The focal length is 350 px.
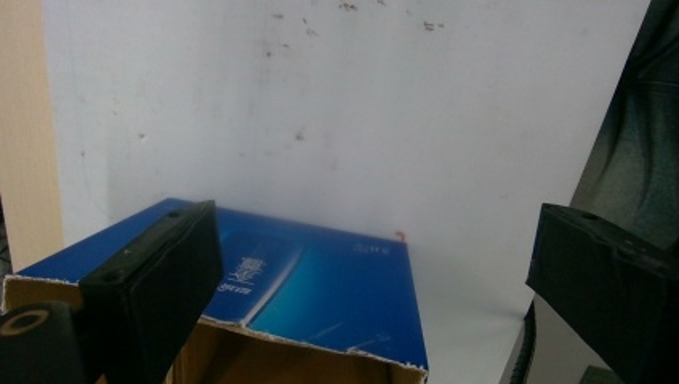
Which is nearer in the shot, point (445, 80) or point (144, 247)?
point (144, 247)

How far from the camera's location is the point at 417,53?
0.29 metres

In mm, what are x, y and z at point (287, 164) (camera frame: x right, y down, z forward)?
(-50, -27, 330)

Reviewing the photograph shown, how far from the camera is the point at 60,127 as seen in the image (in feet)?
1.12

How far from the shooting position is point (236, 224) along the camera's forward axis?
0.32m

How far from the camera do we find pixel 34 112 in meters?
0.35

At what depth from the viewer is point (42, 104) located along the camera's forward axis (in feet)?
1.13

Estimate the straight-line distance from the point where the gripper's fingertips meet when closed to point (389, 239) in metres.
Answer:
0.24

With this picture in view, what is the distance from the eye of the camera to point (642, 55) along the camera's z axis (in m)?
0.41

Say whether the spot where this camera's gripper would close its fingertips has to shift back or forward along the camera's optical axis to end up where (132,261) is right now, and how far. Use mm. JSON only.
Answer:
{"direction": "back", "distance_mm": 48}

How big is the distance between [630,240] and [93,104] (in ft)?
1.33

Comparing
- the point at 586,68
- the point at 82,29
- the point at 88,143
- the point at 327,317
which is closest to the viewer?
the point at 327,317

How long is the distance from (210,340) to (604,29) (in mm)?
399

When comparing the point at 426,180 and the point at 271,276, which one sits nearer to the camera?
the point at 271,276

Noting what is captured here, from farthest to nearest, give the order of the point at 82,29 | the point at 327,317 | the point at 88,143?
1. the point at 88,143
2. the point at 82,29
3. the point at 327,317

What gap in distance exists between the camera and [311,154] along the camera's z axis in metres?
0.33

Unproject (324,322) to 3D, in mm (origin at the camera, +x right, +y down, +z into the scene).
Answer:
(-10, 79, 212)

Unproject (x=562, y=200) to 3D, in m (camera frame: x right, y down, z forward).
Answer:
(0.206, 0.008, 0.319)

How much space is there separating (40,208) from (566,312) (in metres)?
0.49

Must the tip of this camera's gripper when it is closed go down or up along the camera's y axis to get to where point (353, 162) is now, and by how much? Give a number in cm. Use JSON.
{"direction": "up", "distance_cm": 3.5}

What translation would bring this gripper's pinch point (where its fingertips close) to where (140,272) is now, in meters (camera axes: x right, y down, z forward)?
(-0.046, 0.007, -0.051)

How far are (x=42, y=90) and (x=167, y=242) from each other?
388 mm

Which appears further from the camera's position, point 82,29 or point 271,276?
point 82,29

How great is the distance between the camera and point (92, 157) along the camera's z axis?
34.7 centimetres

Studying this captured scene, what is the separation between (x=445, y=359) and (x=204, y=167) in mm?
328

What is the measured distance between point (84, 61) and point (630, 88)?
0.61 metres

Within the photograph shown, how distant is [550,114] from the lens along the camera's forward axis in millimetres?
297
